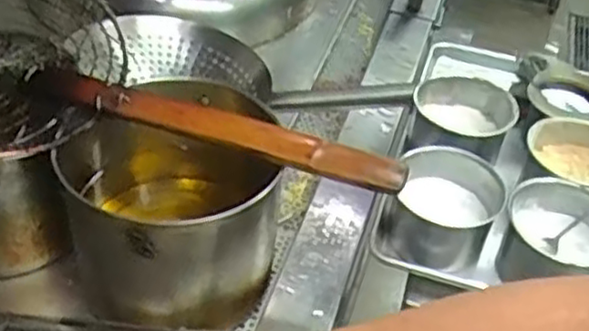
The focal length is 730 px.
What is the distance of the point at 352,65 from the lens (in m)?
1.247

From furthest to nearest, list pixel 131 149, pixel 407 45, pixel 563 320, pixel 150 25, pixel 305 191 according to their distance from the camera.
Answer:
pixel 407 45 → pixel 150 25 → pixel 305 191 → pixel 131 149 → pixel 563 320

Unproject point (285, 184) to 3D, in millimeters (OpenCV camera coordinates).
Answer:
(-12, 26, 1011)

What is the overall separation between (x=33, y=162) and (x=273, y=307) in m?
0.299

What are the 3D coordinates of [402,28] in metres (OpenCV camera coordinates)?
(0.192, -0.243, 1.291)

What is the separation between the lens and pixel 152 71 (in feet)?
3.753

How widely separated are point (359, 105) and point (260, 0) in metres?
0.379

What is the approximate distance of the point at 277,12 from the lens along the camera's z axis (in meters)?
1.315

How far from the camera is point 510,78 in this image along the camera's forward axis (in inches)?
45.32

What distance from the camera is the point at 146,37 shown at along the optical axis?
44.73 inches

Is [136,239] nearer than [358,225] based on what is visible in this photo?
Yes

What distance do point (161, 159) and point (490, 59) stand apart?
1.757 feet

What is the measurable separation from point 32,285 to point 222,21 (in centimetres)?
59.7

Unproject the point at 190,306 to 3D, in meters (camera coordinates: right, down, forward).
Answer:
(-0.110, 0.149, 0.776)

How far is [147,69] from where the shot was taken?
3.727ft

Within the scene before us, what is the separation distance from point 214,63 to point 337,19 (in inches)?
11.92

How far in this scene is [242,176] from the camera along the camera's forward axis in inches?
34.78

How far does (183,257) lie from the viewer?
2.386 feet

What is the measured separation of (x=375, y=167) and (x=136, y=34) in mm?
540

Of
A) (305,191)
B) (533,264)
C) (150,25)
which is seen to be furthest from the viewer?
(150,25)

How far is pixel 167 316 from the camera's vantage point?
0.774 metres

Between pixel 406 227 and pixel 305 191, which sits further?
pixel 305 191

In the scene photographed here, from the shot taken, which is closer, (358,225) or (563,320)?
(563,320)
